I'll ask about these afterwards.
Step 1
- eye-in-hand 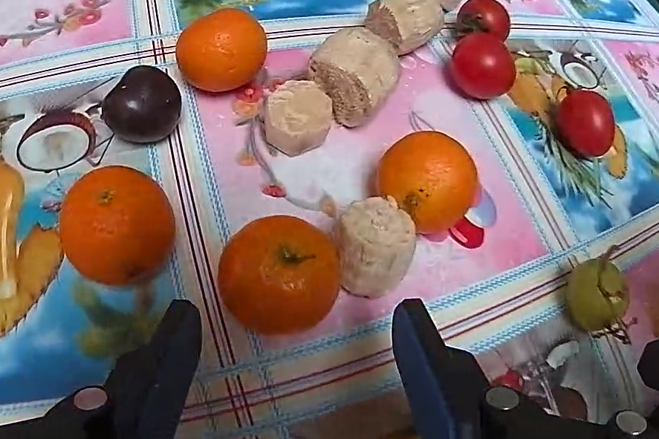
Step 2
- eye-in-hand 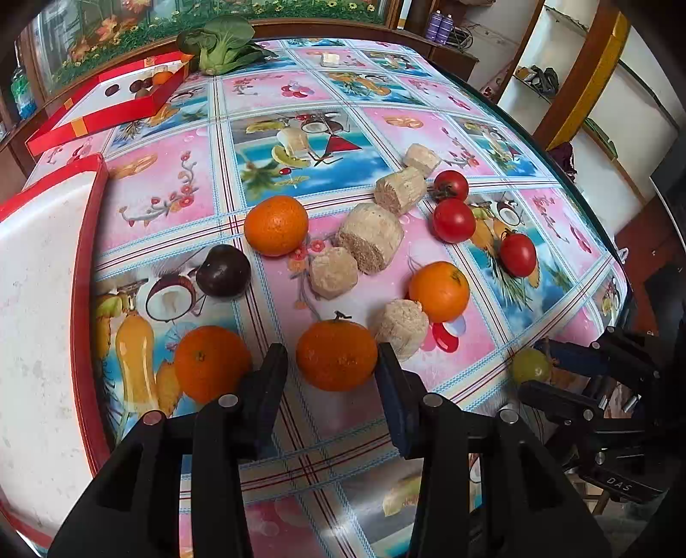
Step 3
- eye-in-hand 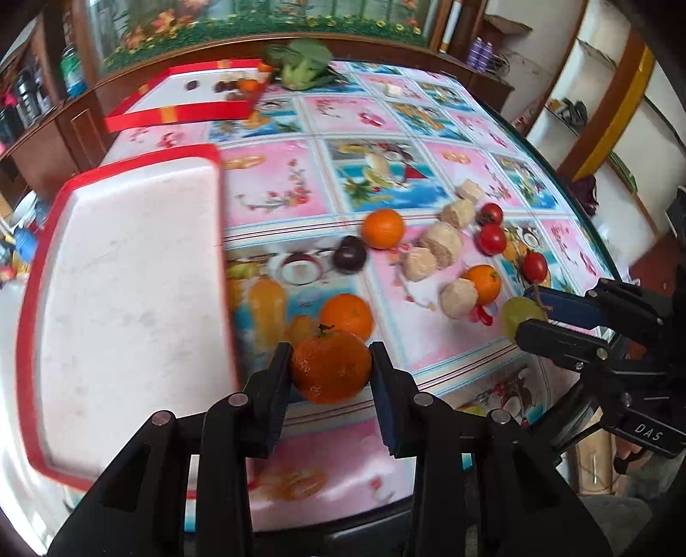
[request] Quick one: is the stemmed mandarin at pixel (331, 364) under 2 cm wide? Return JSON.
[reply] {"result": false}
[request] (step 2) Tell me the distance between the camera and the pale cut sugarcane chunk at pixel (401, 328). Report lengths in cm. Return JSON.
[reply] {"result_cm": 12}
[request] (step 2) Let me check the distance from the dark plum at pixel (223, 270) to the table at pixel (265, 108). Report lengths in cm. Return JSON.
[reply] {"result_cm": 21}
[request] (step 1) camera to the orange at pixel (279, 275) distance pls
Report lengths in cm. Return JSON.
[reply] {"result_cm": 12}
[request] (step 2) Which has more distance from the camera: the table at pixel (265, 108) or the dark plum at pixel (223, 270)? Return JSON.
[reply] {"result": "table"}
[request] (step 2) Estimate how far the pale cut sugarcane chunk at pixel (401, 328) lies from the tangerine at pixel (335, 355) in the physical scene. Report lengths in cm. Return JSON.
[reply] {"result_cm": 4}
